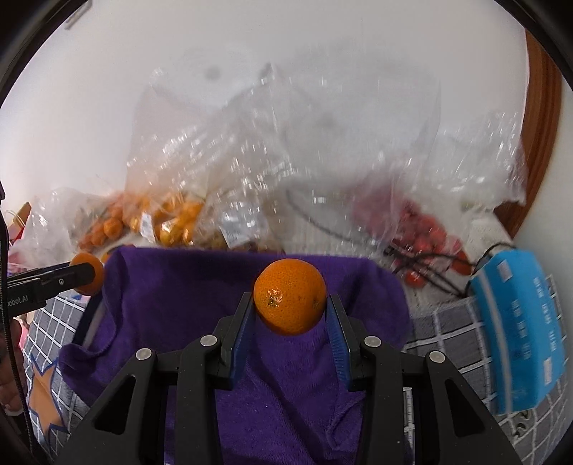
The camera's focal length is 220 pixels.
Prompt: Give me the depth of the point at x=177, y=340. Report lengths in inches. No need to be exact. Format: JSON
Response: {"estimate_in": 7}

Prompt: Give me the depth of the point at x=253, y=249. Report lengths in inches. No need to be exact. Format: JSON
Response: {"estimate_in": 9}

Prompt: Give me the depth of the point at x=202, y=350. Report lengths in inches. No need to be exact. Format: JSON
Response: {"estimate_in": 3}

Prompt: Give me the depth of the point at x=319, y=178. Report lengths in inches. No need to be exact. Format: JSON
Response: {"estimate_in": 7}

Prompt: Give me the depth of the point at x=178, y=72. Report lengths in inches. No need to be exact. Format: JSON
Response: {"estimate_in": 8}

